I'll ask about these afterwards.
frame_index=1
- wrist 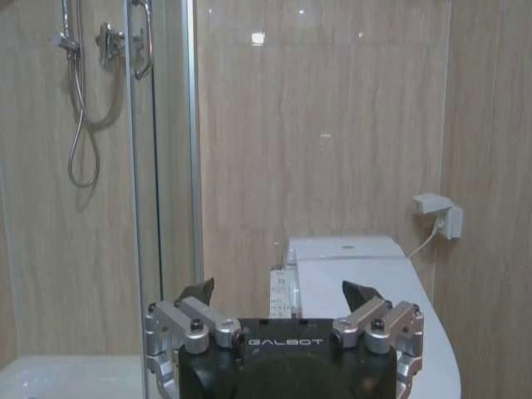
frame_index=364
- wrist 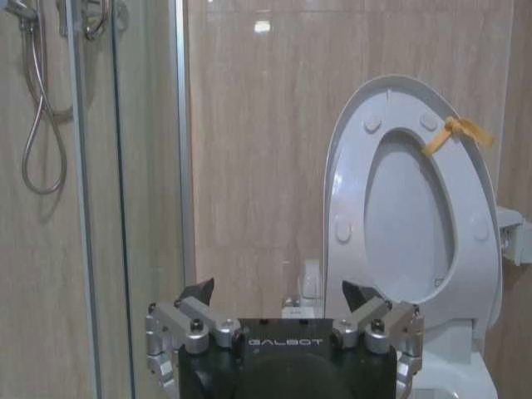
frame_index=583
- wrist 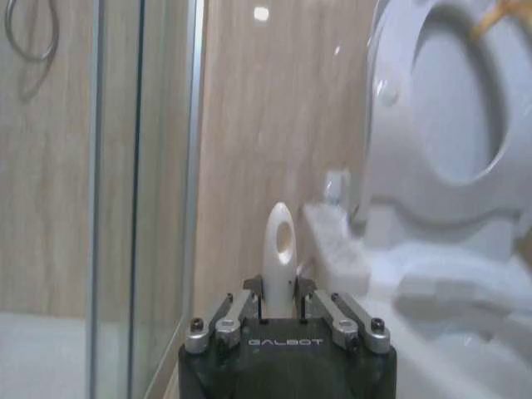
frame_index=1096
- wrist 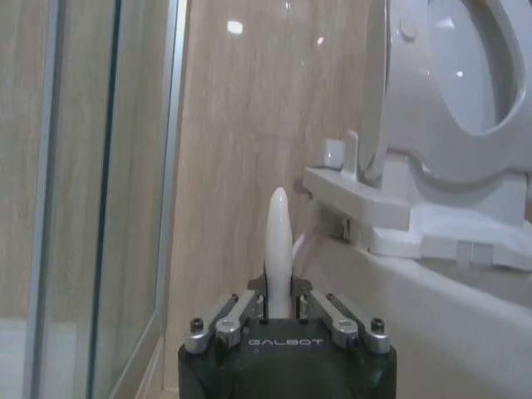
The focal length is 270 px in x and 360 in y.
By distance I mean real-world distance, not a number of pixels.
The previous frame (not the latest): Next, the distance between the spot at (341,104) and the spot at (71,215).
Looks like 92 centimeters.
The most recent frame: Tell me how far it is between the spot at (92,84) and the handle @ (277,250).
About 32 centimeters.
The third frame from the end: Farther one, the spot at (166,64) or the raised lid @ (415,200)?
The spot at (166,64) is the more distant one.
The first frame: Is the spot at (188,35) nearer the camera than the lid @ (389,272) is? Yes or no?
No
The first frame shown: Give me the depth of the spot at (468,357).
103 centimeters, roughly.
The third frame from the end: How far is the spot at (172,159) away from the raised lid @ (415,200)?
71 centimeters
